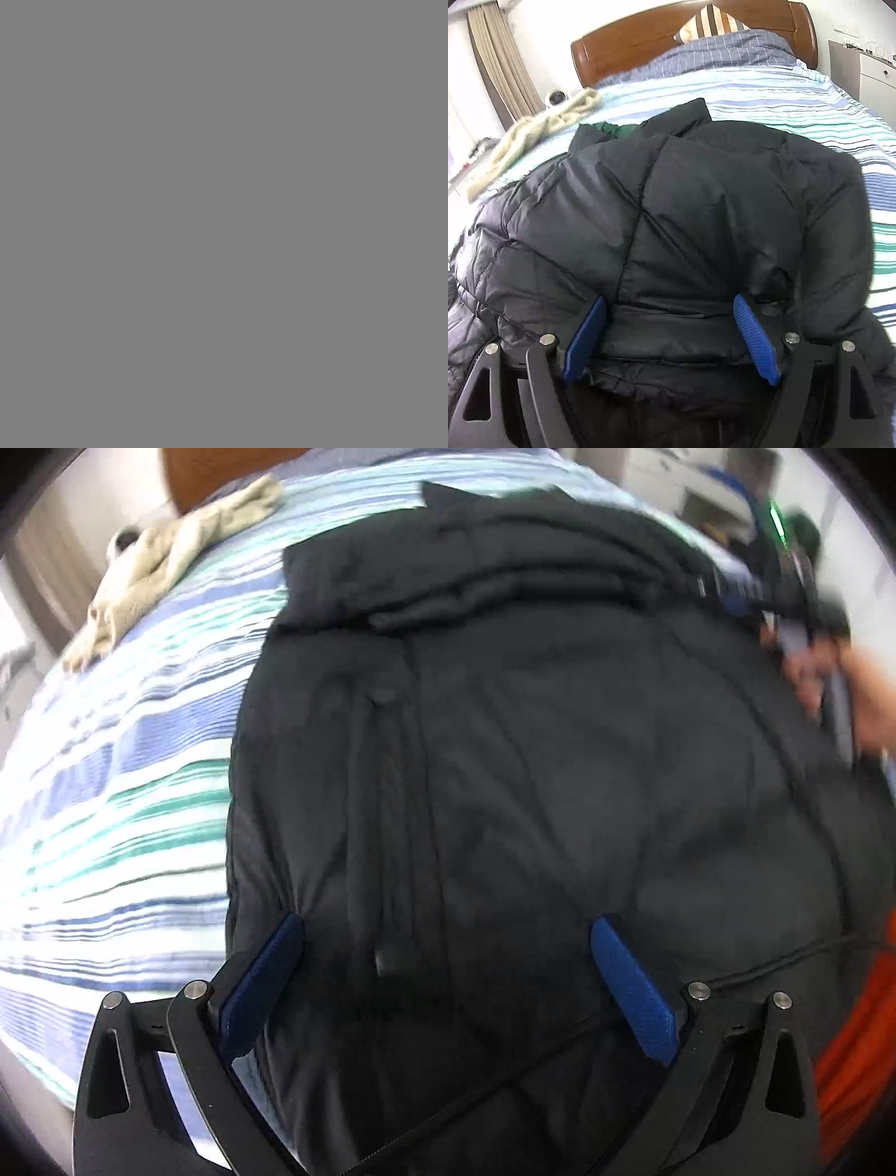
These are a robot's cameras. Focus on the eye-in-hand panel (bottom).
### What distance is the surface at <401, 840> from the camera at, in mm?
126 mm.

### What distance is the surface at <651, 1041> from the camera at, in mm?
58 mm.

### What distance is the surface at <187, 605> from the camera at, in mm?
229 mm.

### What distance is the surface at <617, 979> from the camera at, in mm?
82 mm.

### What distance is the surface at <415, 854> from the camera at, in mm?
125 mm.

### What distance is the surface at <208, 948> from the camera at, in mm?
121 mm.

